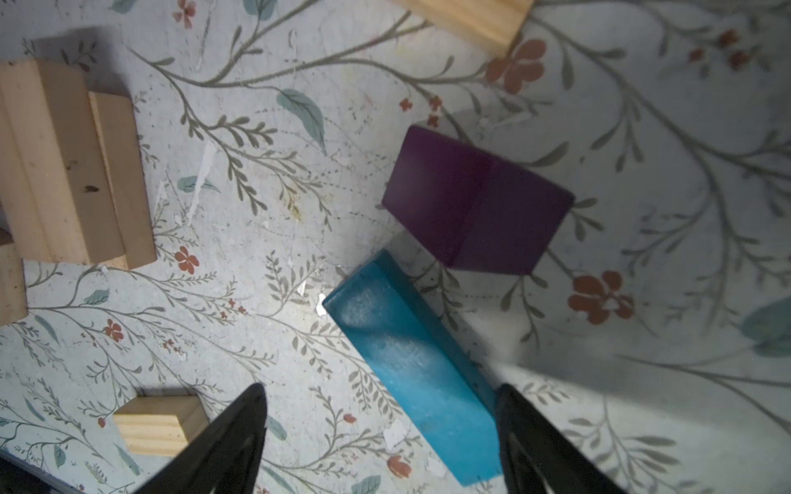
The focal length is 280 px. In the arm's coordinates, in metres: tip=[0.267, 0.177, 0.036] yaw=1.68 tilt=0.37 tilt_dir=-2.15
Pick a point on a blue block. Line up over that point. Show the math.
Blue block: pixel (383, 314)
Spot straight below the gripper: (388, 371)
Offset right in the image ≈ -0.002 m
Offset up in the image ≈ 0.023 m
Image right, in the arm's axes = (cos(yaw), sin(yaw)) = (cos(1.68), sin(1.68)) = (-0.109, 0.994)
Image up, in the arm's axes = (-sin(yaw), cos(yaw)) = (-0.994, -0.109)
Move = offset right × image right + offset up × image up = -0.002 × (-0.109, 0.994) + 0.023 × (-0.994, -0.109) = (-0.023, -0.004) m
Target = tip + move = (0.267, 0.177) + (-0.023, -0.004) = (0.244, 0.173) m
Length of the move = √((-0.023)² + (-0.004)²) = 0.023 m
Already lined up (within 0.02 m)? 0.023 ≥ 0.02, so no
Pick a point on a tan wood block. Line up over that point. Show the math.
Tan wood block: pixel (113, 114)
Spot straight below the gripper: (388, 371)
Offset right in the image ≈ -0.125 m
Offset up in the image ≈ 0.094 m
Image right, in the arm's axes = (cos(yaw), sin(yaw)) = (cos(1.68), sin(1.68)) = (-0.109, 0.994)
Image up, in the arm's axes = (-sin(yaw), cos(yaw)) = (-0.994, -0.109)
Move = offset right × image right + offset up × image up = -0.125 × (-0.109, 0.994) + 0.094 × (-0.994, -0.109) = (-0.080, -0.134) m
Target = tip + move = (0.267, 0.177) + (-0.080, -0.134) = (0.187, 0.043) m
Length of the move = √((-0.080)² + (-0.134)²) = 0.156 m
Already lined up (within 0.02 m)? 0.156 ≥ 0.02, so no
